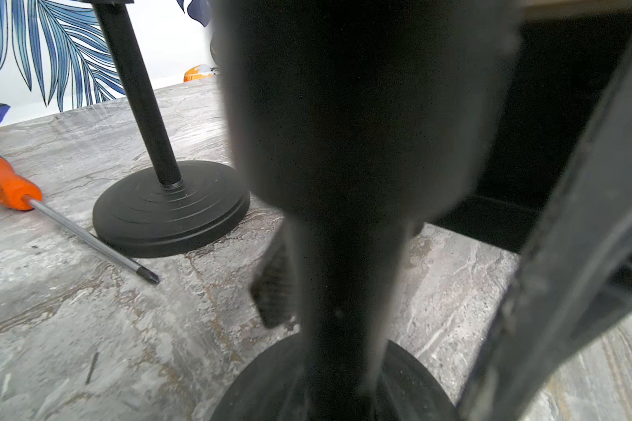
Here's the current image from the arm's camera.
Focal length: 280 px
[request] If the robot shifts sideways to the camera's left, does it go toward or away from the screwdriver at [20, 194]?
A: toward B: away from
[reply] A
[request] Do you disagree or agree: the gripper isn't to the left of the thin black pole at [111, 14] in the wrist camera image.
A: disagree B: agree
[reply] B
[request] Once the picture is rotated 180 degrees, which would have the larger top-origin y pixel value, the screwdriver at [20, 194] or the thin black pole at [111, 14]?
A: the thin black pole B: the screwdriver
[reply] A
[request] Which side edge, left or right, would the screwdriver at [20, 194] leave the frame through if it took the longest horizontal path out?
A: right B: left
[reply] A
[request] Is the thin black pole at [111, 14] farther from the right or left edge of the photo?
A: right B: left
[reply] A
